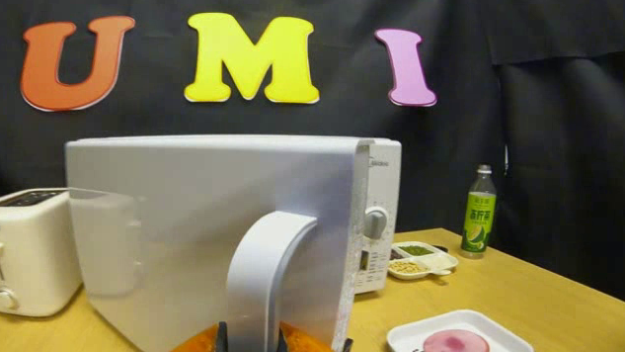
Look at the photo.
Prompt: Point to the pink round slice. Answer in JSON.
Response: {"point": [455, 346]}

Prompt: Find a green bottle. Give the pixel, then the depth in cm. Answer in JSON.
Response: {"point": [479, 210], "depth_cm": 56.0}

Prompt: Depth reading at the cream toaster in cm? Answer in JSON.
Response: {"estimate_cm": 23.0}

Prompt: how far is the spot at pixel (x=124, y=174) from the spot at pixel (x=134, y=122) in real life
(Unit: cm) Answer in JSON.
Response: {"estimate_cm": 56.8}

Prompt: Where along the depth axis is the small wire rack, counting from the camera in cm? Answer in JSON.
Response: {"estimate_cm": null}

